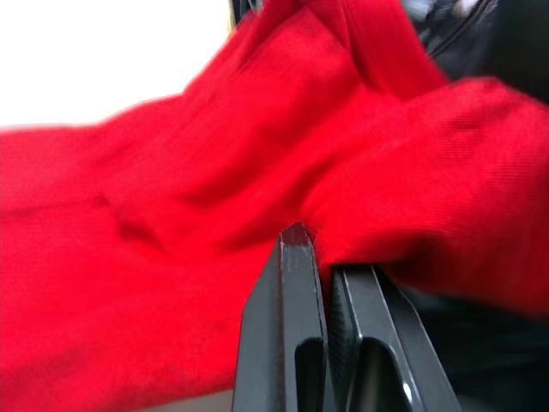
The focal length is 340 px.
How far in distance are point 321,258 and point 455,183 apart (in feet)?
0.103

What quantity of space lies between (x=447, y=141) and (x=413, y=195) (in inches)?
0.67

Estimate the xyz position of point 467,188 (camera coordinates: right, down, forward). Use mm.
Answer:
(39, -3, 67)

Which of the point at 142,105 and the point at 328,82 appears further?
the point at 142,105

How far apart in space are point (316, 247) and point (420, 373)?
0.030 metres

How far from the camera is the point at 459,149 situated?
0.241 feet

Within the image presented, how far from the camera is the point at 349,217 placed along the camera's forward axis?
7.1 centimetres

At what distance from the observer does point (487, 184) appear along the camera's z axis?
2.66 inches

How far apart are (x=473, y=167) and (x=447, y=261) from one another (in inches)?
0.81

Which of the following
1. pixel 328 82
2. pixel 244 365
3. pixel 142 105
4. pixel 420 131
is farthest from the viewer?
pixel 142 105

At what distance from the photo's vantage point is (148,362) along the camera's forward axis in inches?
3.49

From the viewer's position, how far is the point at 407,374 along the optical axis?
0.176 ft

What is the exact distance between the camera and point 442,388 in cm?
5.3

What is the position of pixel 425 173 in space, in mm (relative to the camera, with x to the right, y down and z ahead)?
(32, -7, 72)

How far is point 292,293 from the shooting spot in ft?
0.208

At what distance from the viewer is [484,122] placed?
7.7 centimetres

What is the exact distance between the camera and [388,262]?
0.223 ft

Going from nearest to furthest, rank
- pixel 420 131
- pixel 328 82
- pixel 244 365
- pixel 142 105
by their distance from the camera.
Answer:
pixel 244 365, pixel 420 131, pixel 328 82, pixel 142 105

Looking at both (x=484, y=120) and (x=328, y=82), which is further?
(x=328, y=82)

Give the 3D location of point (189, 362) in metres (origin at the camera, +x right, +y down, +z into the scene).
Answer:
(-0.022, 0.040, 0.086)

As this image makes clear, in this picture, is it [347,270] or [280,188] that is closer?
[347,270]

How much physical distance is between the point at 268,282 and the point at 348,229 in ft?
0.064
